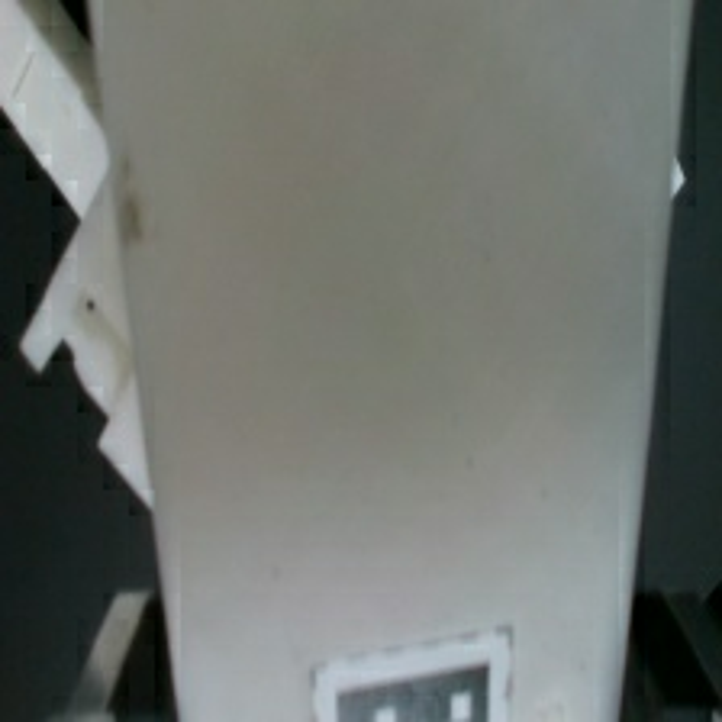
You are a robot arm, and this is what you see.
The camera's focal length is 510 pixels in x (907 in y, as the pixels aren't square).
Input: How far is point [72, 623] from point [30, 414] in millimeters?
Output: 66 millimeters.
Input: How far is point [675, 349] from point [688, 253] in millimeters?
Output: 28 millimeters.
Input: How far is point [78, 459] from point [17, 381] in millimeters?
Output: 32 millimeters.
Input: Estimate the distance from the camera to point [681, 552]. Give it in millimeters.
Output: 287 millimeters.
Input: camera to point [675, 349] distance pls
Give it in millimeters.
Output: 258 millimeters.
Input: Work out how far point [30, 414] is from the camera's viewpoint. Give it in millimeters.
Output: 233 millimeters.
